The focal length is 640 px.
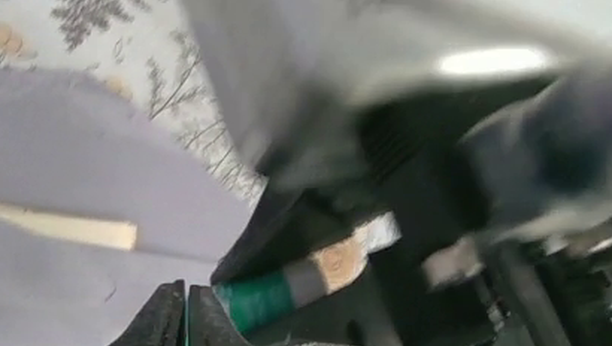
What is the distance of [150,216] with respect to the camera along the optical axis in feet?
1.059

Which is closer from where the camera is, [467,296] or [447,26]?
[447,26]

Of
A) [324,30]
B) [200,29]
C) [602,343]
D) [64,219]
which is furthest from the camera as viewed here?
[64,219]

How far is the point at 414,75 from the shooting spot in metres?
0.066

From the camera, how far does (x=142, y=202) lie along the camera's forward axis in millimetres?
321

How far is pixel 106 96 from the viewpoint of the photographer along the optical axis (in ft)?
1.044

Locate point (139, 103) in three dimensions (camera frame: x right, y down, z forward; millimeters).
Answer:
(-87, -36, 329)

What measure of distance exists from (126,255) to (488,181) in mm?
263

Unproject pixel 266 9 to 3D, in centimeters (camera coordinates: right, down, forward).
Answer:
(-0.5, -1.8, 7.1)

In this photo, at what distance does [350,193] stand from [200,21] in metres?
0.099

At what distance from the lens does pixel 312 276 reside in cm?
21.0

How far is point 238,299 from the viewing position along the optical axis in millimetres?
209

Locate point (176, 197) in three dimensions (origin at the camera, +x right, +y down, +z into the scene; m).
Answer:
(-0.069, 0.013, 0.334)

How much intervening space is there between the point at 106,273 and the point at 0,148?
7.9cm

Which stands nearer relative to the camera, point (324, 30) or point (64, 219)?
point (324, 30)

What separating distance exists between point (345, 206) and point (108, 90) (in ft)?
0.590

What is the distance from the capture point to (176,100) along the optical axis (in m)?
0.343

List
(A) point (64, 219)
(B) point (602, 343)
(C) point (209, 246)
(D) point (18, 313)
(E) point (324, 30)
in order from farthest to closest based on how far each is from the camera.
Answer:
(C) point (209, 246)
(A) point (64, 219)
(D) point (18, 313)
(B) point (602, 343)
(E) point (324, 30)

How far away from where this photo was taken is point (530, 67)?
7.0 cm

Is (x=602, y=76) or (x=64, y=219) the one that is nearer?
(x=602, y=76)

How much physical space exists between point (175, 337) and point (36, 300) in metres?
0.203

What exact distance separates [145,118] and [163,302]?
22.1 centimetres

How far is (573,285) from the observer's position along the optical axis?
115 millimetres
